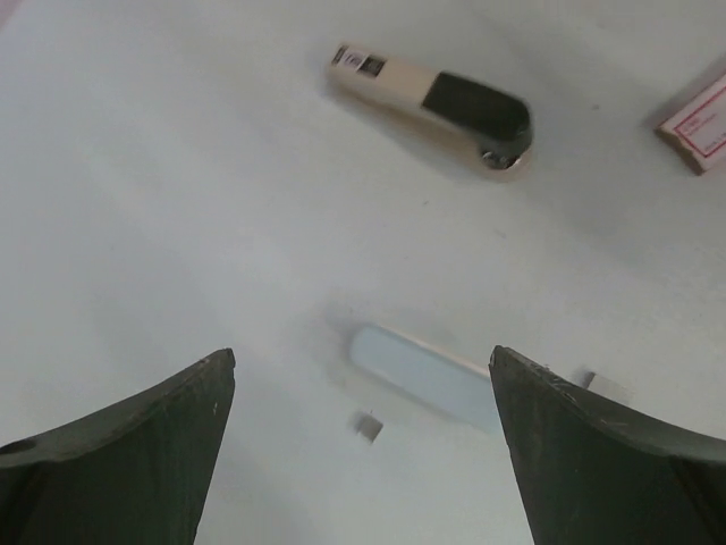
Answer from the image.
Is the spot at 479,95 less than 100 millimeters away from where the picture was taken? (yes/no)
no
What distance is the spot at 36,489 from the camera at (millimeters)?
Close to 60 millimeters.
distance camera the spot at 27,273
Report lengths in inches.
About 15.4 inches from the camera.
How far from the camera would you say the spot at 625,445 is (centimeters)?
Maybe 6.8 centimeters.
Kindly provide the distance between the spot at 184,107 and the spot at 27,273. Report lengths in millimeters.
About 207 millimeters apart.
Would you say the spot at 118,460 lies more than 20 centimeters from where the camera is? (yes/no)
no
